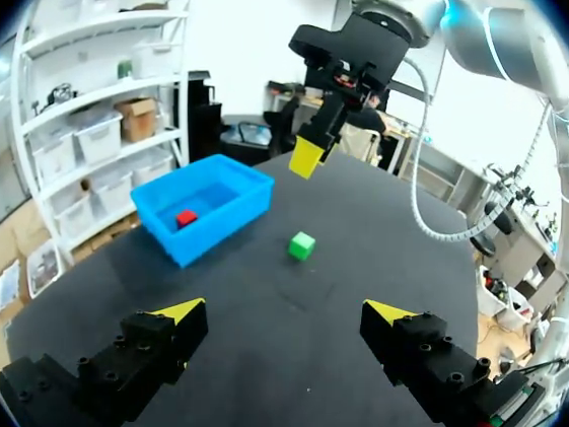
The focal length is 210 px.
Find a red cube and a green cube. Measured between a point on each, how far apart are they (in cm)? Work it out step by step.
Red cube: pixel (188, 216), depth ≈ 34.5 cm
Green cube: pixel (300, 248), depth ≈ 34.4 cm
Difference across the image ≈ 20.0 cm
Depth difference = 34.5 − 34.4 = 0.1 cm
Distance = √(difference across the image² + depth difference²) = √(20.0² + 0.1²) = 20.0 cm
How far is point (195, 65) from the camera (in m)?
1.417
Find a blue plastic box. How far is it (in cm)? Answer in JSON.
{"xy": [228, 194], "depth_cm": 46.5}
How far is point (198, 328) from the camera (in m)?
0.096
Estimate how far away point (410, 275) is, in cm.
35.9
